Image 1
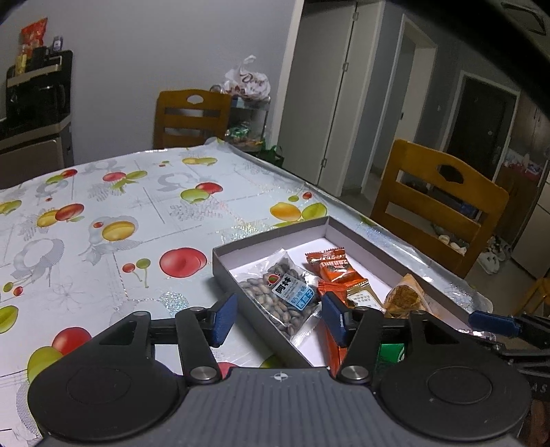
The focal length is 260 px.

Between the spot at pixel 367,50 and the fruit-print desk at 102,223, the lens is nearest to the fruit-print desk at 102,223.
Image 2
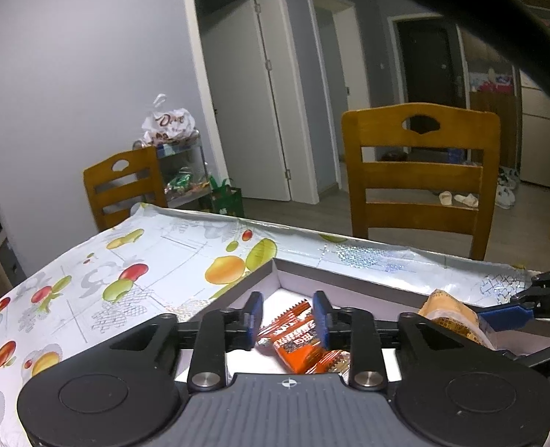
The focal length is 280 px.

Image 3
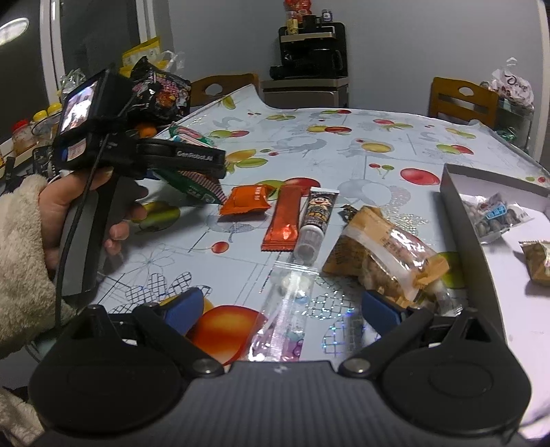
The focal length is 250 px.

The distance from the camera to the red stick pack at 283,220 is 24.4 centimeters.
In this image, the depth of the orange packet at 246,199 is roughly 26.8 centimeters.
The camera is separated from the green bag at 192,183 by 26.7 centimeters.
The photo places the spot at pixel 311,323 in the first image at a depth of 25.5 centimeters.
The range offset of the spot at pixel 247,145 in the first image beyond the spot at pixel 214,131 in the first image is 21.2 centimeters.
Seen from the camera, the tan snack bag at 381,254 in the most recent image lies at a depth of 15.4 centimeters.
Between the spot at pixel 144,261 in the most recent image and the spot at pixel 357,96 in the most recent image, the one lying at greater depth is the spot at pixel 357,96 in the most recent image.
